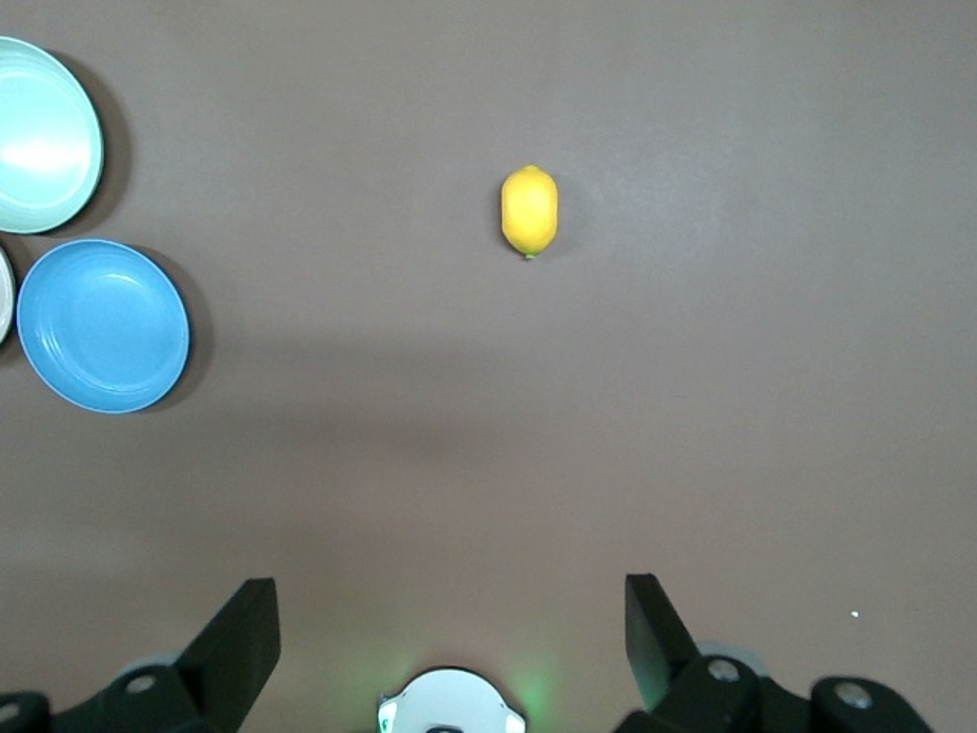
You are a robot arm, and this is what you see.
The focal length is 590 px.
the lemon at (530,187) overall length:
9.3 cm.
the blue plate at (103,327) real width:
20.1 cm.
estimated depth of the blue plate at (103,327):
68.0 cm.
